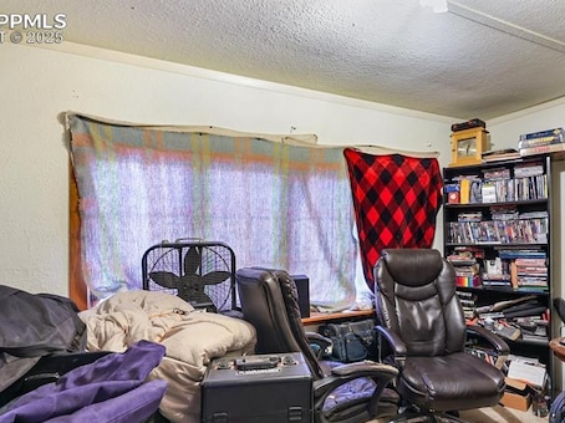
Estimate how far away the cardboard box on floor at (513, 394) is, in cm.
244.9
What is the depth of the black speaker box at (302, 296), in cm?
241.6
